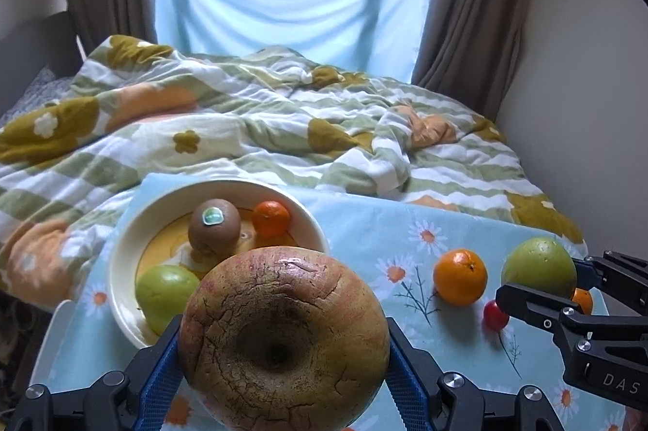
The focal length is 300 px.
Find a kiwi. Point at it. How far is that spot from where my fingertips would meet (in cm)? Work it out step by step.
Where the fingertips would meet: at (284, 319), depth ~ 13.1 cm
Kiwi: at (215, 222), depth ~ 25.8 cm
Ahead = object depth - fingertip depth = 25.8 - 13.1 = 12.7 cm
Right of the fingertips ~ -6.1 cm
Down from the fingertips ~ -5.2 cm
Straight-line distance = sqrt(ahead**2 + right**2 + down**2) = sqrt(12.7**2 + (-6.1)**2 + (-5.2)**2) = 15.0 cm
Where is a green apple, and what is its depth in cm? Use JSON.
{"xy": [164, 287], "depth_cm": 20.1}
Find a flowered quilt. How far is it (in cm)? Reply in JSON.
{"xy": [111, 128], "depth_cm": 66.0}
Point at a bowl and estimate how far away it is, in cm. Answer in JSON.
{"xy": [245, 193], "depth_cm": 30.5}
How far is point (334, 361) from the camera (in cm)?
8.2
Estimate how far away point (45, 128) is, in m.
0.56
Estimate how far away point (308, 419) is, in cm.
7.7
